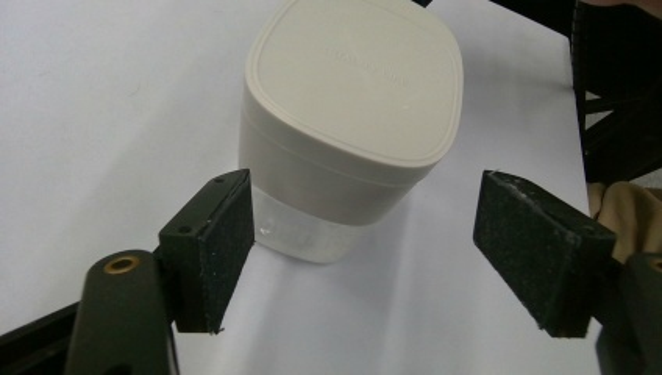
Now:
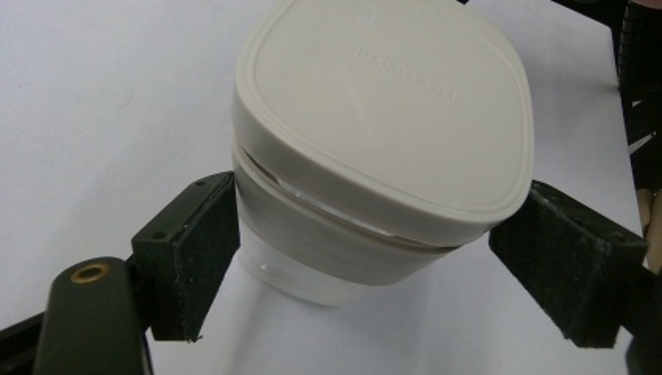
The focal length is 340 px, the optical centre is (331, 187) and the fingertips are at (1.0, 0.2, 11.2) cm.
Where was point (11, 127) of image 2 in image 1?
[33, 109]
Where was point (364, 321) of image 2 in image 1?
[346, 277]
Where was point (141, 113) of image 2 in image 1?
[149, 100]
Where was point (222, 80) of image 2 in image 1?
[221, 74]
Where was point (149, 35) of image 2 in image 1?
[154, 32]
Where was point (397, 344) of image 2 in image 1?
[375, 298]
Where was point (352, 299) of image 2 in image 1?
[339, 254]
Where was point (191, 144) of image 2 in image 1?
[195, 128]
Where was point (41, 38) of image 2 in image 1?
[57, 33]
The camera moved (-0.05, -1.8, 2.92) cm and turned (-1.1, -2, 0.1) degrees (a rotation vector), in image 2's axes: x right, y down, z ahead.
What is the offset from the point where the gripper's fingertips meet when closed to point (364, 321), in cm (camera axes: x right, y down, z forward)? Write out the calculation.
Match in image 1: (346, 277)
Lens distortion: small
With the camera's turn undone = (346, 277) rotated by (1.1, 2, -0.1) degrees = (358, 270)
Disparity in y = 270 - 321 = -51 px
Pixels from centre = 270 - 187 = 83 px
Depth = (focal length × move down - pixels from centre × move ahead) / disparity = (340 × (-1.8) - 83 × 2.92) / (-51) = (-612 - 242.36) / (-51) = -854.36 / (-51) = 16.8 cm
Right of the camera = (x - centre x) × depth / focal length = (364 - 331) × 16.8 / 340 = 1.6 cm
Down from the camera = (y - centre y) × depth / focal length = (321 - 187) × 16.8 / 340 = 6.6 cm
From the fingertips = (right, down, depth) - fingertips = (1.6, 6.6, 16.8) - (1.0, 0.2, 11.2) = (0.6, 6.4, 5.6) cm
Between the fingers? no
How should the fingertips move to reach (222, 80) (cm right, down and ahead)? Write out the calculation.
Match in image 1: (221, 74)
Lens distortion: small
With the camera's turn undone = (221, 74) rotated by (1.1, 2, -0.1) degrees = (233, 68)
Disparity in y = 68 - 80 = -12 px
Pixels from centre = 68 - 187 = -119 px
Depth = (focal length × move down - pixels from centre × move ahead) / disparity = (340 × (-1.8) - (-119) × 2.92) / (-12) = (-612 - (-347.48)) / (-12) = -264.52 / (-12) = 22.0 cm
Right of the camera = (x - centre x) × depth / focal length = (222 - 331) × 22.0 / 340 = -7.1 cm
Down from the camera = (y - centre y) × depth / focal length = (80 - 187) × 22.0 / 340 = -6.9 cm
From the fingertips = (right, down, depth) - fingertips = (-7.1, -6.9, 22.0) - (1.0, 0.2, 11.2) = (-8.1, -7.1, 10.8) cm
Between the fingers? no
